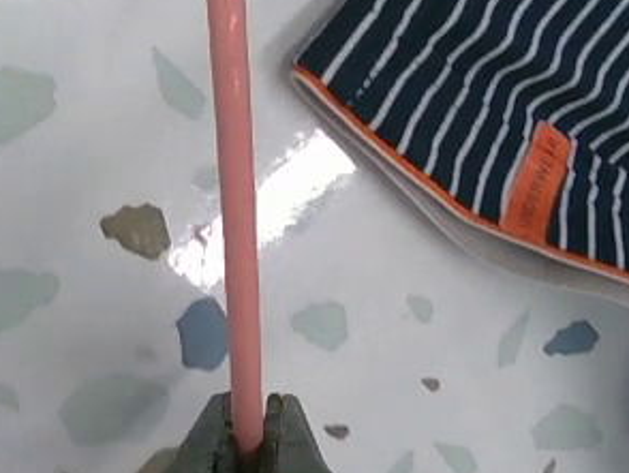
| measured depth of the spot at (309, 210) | 177 mm |
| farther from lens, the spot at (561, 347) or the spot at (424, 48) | the spot at (561, 347) |
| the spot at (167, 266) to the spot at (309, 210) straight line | 32 mm |
